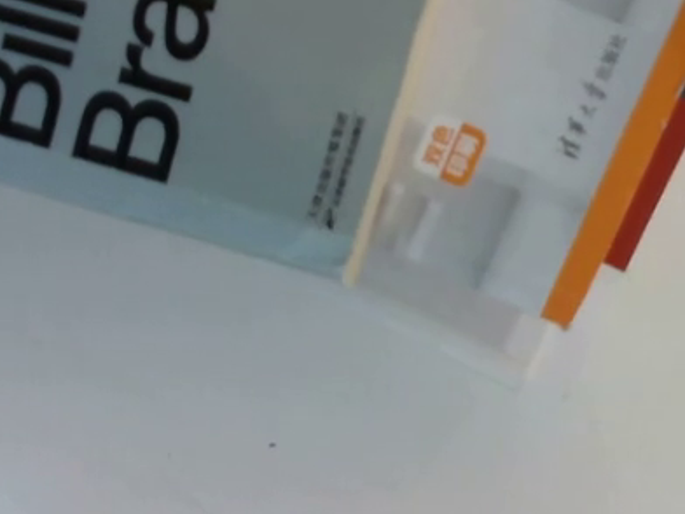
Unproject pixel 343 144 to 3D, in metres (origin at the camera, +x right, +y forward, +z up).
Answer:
(0.000, 0.229, 0.025)

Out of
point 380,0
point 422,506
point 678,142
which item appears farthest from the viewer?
point 422,506

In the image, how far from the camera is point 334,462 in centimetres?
32.4

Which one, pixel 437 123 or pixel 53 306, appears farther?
pixel 53 306

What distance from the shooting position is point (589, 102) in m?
0.244

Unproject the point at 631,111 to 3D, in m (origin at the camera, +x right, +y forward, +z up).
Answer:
(0.067, 0.243, 0.034)

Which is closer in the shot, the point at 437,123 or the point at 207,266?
the point at 437,123

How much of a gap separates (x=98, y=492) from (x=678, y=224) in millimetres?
196

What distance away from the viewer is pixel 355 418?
323 millimetres

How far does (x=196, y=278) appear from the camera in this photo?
328mm

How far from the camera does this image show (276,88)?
23.1 centimetres

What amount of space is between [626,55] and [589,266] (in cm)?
5.0

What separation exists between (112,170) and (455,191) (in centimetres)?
7.8

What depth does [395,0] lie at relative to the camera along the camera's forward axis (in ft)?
0.745

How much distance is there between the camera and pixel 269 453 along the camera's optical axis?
1.070ft

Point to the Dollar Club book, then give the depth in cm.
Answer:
(264, 39), 23.1 cm

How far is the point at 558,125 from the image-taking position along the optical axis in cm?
24.4

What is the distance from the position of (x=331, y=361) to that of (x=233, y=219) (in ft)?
0.335
